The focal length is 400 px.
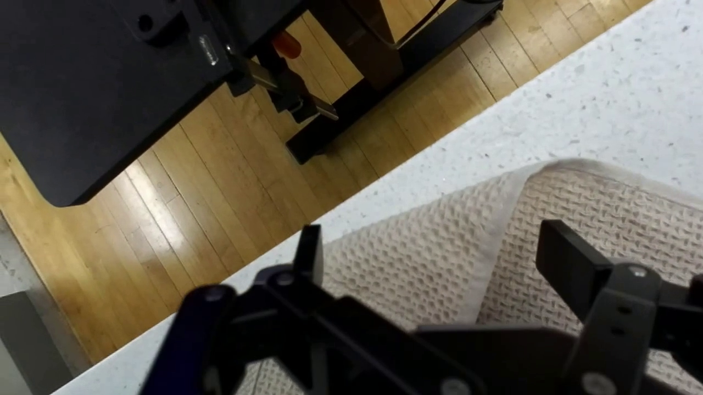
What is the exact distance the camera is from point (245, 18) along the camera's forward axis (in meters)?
0.276

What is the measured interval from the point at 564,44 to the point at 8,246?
5.819 feet

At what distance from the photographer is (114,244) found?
1.258 m

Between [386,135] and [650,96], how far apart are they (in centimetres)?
88.9

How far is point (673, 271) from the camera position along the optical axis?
17.5cm

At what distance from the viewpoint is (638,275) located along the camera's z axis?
4.30 inches

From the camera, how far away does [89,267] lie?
1.279 m

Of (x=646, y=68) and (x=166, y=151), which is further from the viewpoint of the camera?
(x=166, y=151)

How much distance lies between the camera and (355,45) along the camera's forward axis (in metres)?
0.597

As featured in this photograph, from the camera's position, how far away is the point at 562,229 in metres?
0.146

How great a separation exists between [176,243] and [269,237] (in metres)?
0.303

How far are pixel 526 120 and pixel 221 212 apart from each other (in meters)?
1.106

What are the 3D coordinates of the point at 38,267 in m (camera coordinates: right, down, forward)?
(-1.040, 0.247, 1.318)

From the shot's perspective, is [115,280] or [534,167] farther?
[115,280]

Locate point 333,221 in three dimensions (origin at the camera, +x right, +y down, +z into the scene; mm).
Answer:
(-11, 15, 205)

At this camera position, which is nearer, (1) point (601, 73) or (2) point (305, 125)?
(1) point (601, 73)

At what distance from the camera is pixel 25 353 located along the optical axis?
1231mm
